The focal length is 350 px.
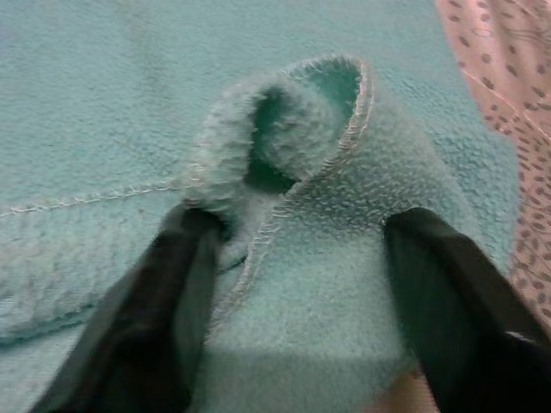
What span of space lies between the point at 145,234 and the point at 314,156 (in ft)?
0.158

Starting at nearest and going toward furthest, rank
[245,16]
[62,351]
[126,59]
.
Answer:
[62,351], [126,59], [245,16]

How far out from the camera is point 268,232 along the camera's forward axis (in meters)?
0.093

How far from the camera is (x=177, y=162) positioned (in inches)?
3.98

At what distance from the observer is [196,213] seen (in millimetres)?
85

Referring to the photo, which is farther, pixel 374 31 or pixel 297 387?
pixel 374 31

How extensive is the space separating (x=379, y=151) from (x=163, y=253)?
5.6 cm

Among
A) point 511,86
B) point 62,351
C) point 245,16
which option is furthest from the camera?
point 511,86

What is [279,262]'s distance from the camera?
93mm

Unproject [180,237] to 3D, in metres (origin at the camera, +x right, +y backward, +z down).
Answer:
(-0.020, -0.073, 0.007)

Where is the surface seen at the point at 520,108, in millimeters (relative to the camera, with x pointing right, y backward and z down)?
(113, -162, -44)

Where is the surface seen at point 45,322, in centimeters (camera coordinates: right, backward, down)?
(-5.0, -7.7, 2.6)

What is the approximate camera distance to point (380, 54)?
0.491 ft

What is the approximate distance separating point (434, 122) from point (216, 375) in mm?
107

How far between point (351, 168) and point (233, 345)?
5.2cm

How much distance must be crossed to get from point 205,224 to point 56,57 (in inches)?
3.23

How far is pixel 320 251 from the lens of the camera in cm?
9.6

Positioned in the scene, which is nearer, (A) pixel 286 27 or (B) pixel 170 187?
(B) pixel 170 187

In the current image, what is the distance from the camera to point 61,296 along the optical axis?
76 millimetres

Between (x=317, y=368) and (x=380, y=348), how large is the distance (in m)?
0.018

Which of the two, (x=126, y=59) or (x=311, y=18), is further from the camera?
(x=311, y=18)

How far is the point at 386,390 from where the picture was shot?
0.091m

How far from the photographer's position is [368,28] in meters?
0.159
